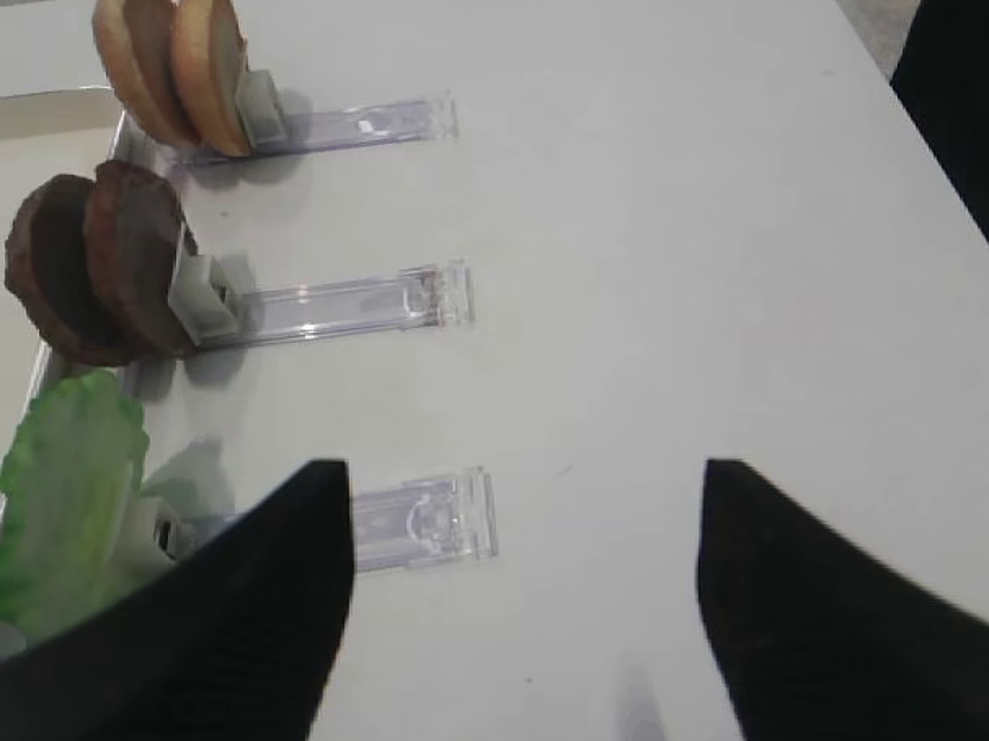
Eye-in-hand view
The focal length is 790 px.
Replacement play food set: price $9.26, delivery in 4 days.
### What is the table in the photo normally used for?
Holding things up to work on

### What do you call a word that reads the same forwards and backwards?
A word that reads the same in both directions is called a palindrome.

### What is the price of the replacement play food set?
The replacement play food set costs $9.26.

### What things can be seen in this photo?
Toy buns, brown patties and green lettuce sit by clear plastic holders on a white table, with dark gripper fingers at the bottom.

### Tell me whether the jaws would still fall short of the lettuce at pixel x=69, y=487 once pushed 27 centimetres along their axis.
nope

### Is the lettuce at pixel x=69, y=487 right of the gripper or left of it?
left

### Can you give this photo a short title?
Pretend burger parts in a row

